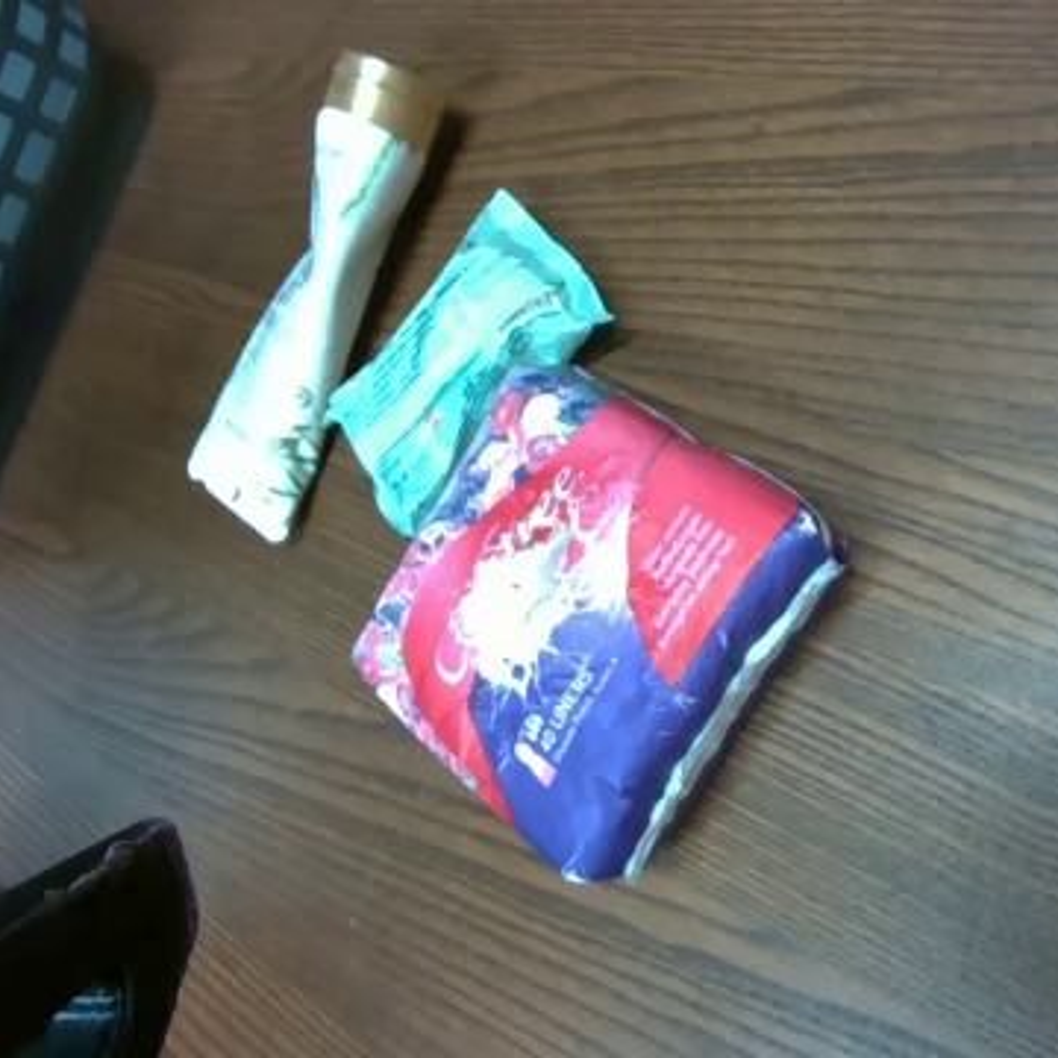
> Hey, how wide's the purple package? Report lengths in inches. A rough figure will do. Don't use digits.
five inches
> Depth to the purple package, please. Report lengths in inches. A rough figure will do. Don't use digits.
eleven inches
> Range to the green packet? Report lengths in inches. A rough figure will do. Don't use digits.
fourteen inches
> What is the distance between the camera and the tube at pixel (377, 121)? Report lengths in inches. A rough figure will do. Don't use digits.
sixteen inches
